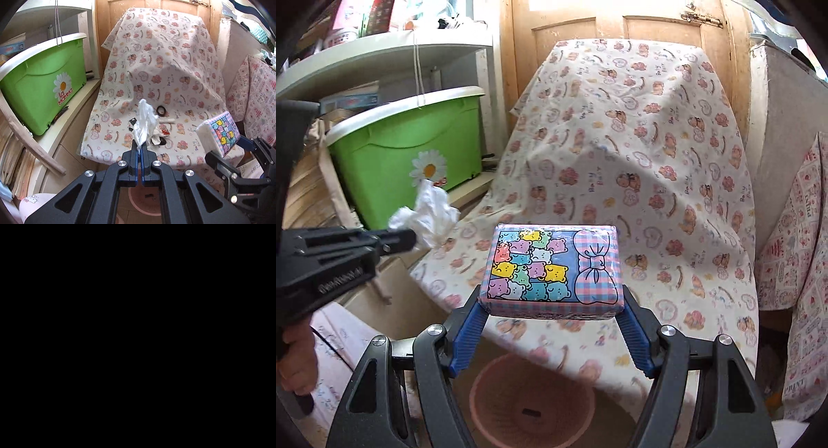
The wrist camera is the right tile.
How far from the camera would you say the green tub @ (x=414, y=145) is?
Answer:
approximately 37.1 centimeters
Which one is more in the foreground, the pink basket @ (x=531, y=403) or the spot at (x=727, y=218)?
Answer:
the spot at (x=727, y=218)
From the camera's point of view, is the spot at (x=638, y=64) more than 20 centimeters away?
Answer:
yes
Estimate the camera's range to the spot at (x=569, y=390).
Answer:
approximately 44.5 centimeters
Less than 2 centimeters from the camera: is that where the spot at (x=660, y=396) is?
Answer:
no
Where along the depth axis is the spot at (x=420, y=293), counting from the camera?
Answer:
approximately 44.8 centimeters
